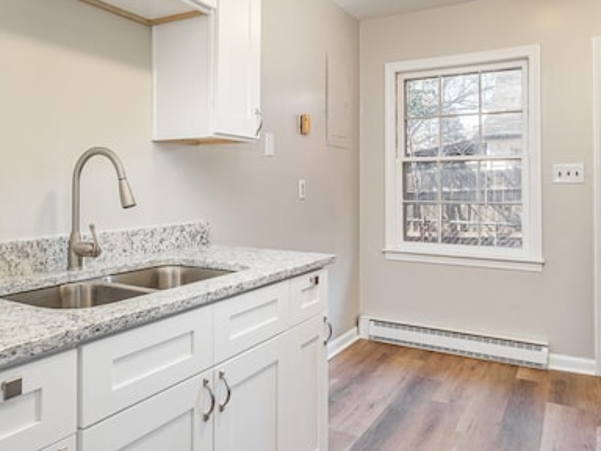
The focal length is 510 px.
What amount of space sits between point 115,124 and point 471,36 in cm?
273

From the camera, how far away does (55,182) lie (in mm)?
1630

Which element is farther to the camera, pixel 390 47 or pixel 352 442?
pixel 390 47

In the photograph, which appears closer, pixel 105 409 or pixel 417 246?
pixel 105 409

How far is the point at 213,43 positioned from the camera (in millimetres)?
1852

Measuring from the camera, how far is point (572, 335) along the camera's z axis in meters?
3.49

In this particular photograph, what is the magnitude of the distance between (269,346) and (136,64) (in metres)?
1.19

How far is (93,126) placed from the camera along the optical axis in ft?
5.76

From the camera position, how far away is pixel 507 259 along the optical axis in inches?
142

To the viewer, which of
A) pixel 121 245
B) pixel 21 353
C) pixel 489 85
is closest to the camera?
pixel 21 353

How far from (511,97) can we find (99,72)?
9.29 ft

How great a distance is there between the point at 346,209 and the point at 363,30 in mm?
1401

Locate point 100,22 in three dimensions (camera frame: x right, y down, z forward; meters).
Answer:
(-0.73, -0.74, 1.76)

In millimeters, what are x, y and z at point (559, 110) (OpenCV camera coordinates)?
(1652, -748, 3395)

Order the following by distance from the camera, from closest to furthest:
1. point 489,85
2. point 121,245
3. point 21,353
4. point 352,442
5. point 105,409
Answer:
point 21,353 < point 105,409 < point 121,245 < point 352,442 < point 489,85

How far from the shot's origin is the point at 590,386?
128 inches

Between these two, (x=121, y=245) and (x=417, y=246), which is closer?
(x=121, y=245)

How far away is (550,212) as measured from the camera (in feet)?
11.4

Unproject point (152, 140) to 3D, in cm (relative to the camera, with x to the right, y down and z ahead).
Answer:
(-61, -35, 203)

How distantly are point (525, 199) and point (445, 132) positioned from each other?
0.71 metres

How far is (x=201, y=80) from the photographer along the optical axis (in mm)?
1903

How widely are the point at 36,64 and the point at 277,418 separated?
1398 mm

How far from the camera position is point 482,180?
369cm
